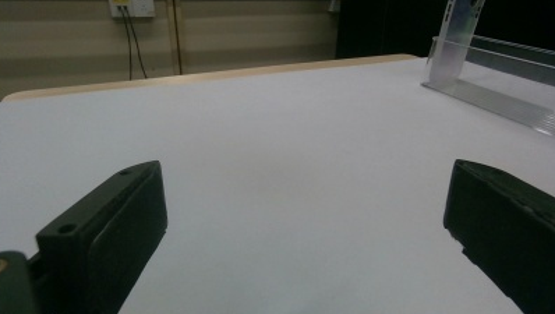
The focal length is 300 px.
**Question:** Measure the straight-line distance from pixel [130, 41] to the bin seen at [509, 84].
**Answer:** Roughly 137.0 cm.

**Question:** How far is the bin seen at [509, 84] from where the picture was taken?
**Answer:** Roughly 37.3 cm.

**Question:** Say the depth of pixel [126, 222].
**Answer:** Roughly 7.1 cm.

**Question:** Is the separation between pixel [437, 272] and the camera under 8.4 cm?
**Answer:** Nope.

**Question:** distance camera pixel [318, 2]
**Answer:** Roughly 171.9 cm.

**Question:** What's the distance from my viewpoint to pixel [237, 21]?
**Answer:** Roughly 152.1 cm.

